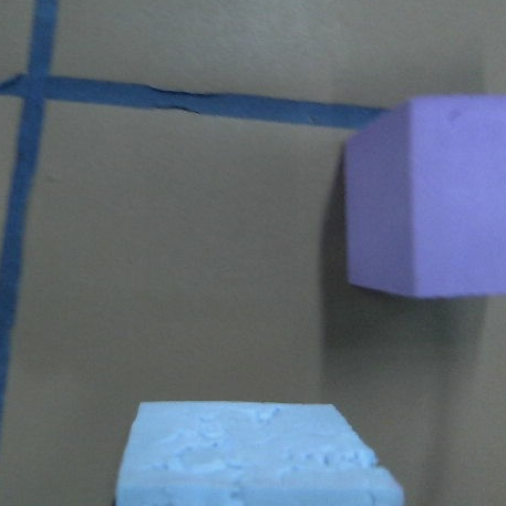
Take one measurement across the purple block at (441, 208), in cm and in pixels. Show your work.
Actual size ~ 5.9 cm
Edges: (441, 96), (441, 297)
Apparent size = 297 - 96 = 201 px
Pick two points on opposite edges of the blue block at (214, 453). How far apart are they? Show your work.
Actual size ~ 5.1 cm
Edges: (124, 453), (374, 453)
Apparent size = 374 - 124 = 250 px
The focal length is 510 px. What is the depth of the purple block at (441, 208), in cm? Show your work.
Depth = focal length * actual size / apparent size = 510 * 5.9 / 201 = 15.0 cm
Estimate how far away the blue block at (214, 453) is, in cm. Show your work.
Depth = focal length * actual size / apparent size = 510 * 5.1 / 250 = 10.4 cm
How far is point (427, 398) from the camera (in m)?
0.210
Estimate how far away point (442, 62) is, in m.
0.212
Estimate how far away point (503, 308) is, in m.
0.211
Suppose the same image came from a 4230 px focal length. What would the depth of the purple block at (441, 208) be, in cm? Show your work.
Depth = focal length * actual size / apparent size = 4230 * 5.9 / 201 = 124.2 cm
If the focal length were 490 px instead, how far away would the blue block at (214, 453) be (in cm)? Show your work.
Depth = focal length * actual size / apparent size = 490 * 5.1 / 250 = 10.0 cm
